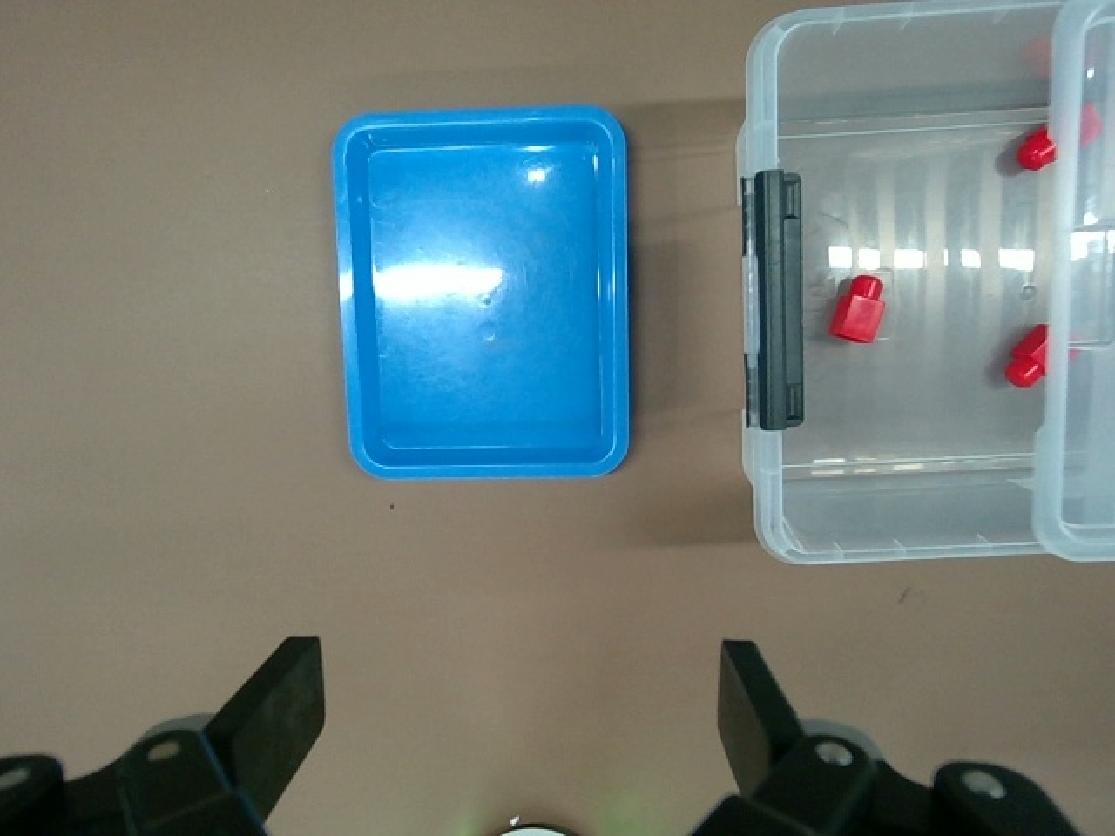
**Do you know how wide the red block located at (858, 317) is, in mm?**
40 mm

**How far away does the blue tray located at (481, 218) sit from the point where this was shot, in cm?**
64 cm

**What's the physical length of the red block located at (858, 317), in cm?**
6 cm

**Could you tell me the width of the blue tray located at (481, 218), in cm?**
26 cm

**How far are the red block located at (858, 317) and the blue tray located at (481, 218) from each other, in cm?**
36 cm

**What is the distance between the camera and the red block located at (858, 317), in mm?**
599 mm

